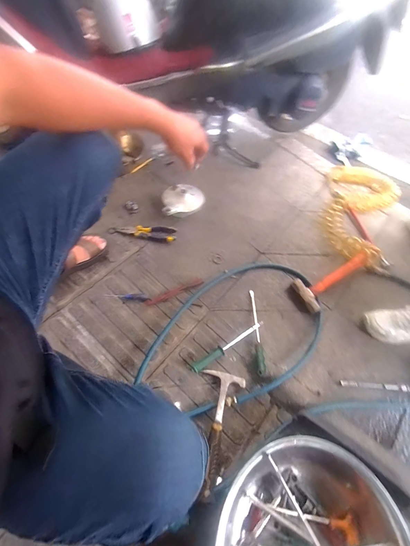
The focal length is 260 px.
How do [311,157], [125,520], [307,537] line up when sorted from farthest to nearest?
[311,157], [307,537], [125,520]

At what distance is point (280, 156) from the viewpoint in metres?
1.169

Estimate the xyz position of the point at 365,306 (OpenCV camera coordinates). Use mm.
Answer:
(545, 113, 876)

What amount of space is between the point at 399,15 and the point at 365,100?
0.617 meters

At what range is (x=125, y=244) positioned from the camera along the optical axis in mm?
827

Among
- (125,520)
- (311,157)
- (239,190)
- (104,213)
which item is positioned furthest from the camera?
(311,157)

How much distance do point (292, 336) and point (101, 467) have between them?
64.9 centimetres

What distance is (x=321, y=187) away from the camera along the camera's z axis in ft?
3.736

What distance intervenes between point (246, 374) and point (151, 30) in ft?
3.734

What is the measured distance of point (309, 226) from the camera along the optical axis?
1.026 m

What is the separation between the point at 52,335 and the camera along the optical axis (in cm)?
66.2

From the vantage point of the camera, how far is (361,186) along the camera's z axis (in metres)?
1.186

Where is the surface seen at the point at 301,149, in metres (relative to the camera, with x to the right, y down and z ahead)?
(0.476, -0.609, 1.269)

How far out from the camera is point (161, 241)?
2.780 ft

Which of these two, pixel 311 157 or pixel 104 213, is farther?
pixel 311 157

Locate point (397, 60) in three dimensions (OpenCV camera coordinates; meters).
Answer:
(1.031, -1.143, 1.382)

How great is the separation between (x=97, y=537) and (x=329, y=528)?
0.573 meters

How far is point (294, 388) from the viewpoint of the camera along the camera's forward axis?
71.4cm

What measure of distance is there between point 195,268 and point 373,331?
23.33 inches

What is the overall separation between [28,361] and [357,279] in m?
0.982

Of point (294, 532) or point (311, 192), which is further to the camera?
point (311, 192)

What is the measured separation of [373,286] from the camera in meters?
0.916

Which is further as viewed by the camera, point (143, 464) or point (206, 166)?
point (206, 166)
